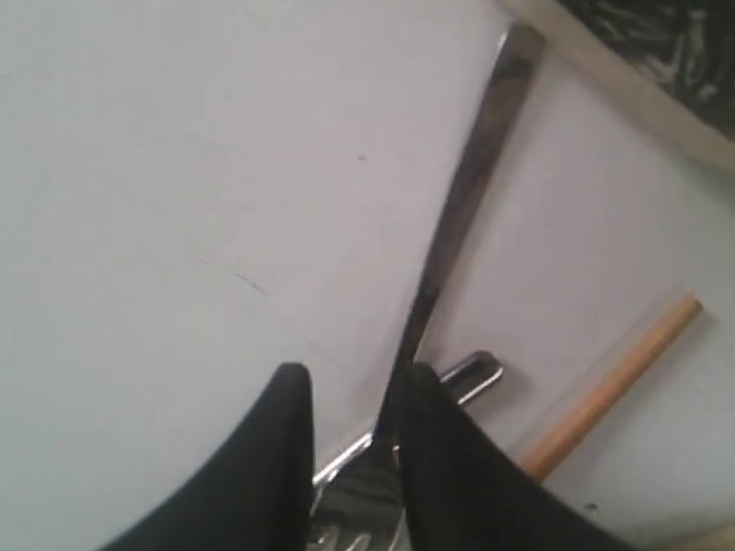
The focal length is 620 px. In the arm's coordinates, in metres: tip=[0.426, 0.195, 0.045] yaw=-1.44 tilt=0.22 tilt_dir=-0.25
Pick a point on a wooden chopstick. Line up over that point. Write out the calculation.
Wooden chopstick: pixel (565, 437)
Spot straight below the gripper: (337, 379)
Offset right in the image ≈ 0.061 m
Offset up in the image ≈ -0.016 m
Image right, in the arm's axes = (cos(yaw), sin(yaw)) = (cos(-1.44), sin(-1.44)) = (0.130, -0.991)
Image up, in the arm's axes = (-sin(yaw), cos(yaw)) = (0.991, 0.130)
Move = offset right × image right + offset up × image up = 0.061 × (0.130, -0.991) + (-0.016) × (0.991, 0.130) = (-0.008, -0.063) m
Goal = tip + move = (0.426, 0.195) + (-0.008, -0.063) = (0.418, 0.132) m
Length of the move = √((-0.008)² + (-0.063)²) = 0.064 m
Already lined up (within 0.02 m)? 0.064 ≥ 0.02, so no
